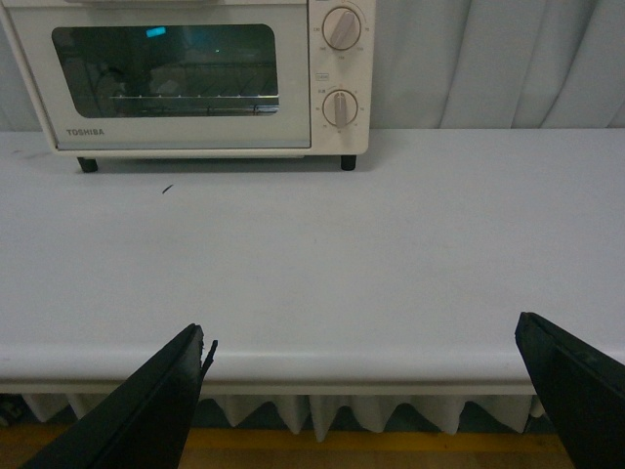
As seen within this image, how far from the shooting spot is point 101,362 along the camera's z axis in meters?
0.265

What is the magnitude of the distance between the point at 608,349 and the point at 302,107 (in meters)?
0.358

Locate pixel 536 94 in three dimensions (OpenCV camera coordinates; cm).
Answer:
(34.7, -22.5, 59.9)

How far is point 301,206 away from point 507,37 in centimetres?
40.7

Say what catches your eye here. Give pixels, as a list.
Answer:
- oven (187, 79)

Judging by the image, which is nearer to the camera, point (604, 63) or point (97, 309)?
point (97, 309)

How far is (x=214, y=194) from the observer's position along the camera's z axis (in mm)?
462

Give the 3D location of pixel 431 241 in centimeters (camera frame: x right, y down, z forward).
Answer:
(11.3, 0.2, 37.3)

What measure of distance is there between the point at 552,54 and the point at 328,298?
21.03 inches

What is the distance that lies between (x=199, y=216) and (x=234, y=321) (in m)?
0.170

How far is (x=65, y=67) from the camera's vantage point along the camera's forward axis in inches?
16.73

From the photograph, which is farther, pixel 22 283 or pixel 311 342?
pixel 22 283

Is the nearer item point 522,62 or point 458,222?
point 458,222

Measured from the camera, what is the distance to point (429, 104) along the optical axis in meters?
0.610

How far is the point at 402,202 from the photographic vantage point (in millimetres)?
445

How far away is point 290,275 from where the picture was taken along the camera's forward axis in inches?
13.15

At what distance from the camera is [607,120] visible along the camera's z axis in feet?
2.000

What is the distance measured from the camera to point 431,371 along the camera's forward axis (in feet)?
0.858
